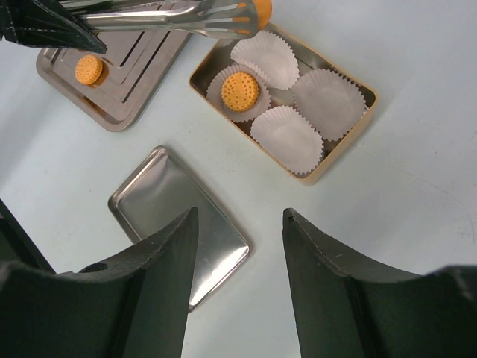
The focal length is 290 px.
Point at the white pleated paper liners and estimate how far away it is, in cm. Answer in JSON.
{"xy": [328, 101], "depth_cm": 32.9}
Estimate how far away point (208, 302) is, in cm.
35.0
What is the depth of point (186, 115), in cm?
40.2
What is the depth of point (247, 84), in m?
0.353
